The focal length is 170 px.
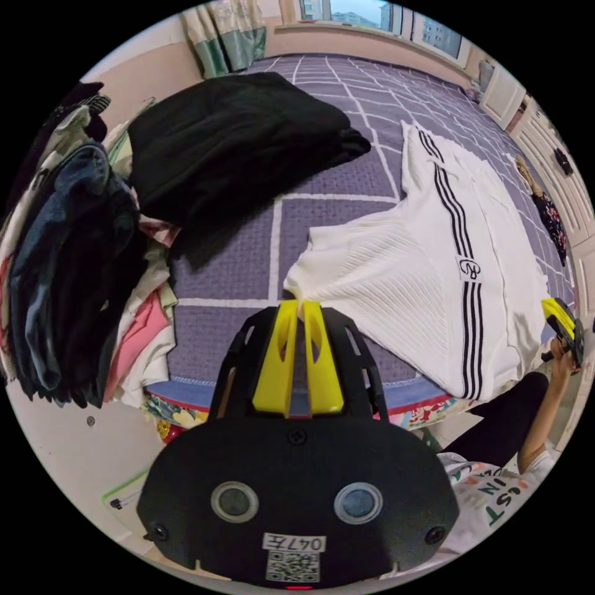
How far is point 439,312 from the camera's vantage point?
185 millimetres

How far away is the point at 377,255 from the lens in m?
0.188

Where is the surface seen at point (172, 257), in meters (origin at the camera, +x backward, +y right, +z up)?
(-0.219, -0.194, 0.067)

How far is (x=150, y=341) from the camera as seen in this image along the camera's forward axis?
174mm

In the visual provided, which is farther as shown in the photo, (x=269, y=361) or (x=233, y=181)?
(x=233, y=181)

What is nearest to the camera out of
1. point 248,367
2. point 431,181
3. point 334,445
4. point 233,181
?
point 334,445

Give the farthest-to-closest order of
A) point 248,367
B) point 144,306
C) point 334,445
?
point 144,306, point 248,367, point 334,445

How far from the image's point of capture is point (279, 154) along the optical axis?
0.149m

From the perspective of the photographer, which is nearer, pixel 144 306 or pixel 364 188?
pixel 144 306

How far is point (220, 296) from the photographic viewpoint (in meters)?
0.203

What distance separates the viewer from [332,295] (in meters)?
0.185

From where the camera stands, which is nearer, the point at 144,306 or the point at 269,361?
the point at 269,361

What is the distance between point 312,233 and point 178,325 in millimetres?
211

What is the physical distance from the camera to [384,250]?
18.9 cm

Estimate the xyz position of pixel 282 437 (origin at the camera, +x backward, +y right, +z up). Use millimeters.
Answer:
(-45, -6, -43)

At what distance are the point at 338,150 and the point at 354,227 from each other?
15.5 centimetres

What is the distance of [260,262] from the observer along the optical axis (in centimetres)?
20.7

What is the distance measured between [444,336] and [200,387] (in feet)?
1.077

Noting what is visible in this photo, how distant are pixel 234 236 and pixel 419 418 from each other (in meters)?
0.367

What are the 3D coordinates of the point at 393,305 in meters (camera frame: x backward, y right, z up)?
(-0.185, 0.110, -0.005)

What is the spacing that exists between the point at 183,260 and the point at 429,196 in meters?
0.405

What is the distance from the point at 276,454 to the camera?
0.040 meters

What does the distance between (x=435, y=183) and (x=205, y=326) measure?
448 millimetres
